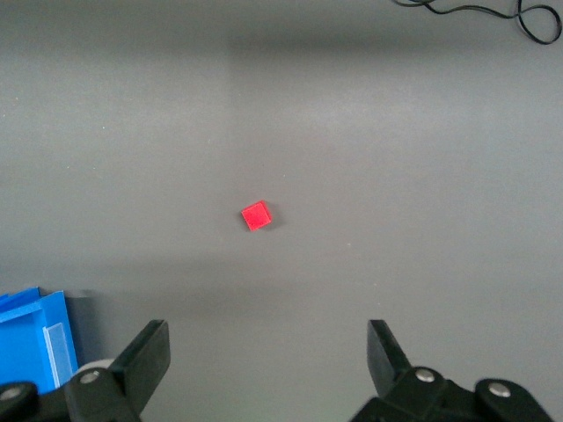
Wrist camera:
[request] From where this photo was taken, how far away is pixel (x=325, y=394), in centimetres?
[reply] 63.7 centimeters.
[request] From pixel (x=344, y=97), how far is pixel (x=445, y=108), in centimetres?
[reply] 16.8 centimeters.
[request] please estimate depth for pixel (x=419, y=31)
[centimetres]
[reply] 54.0 centimeters.
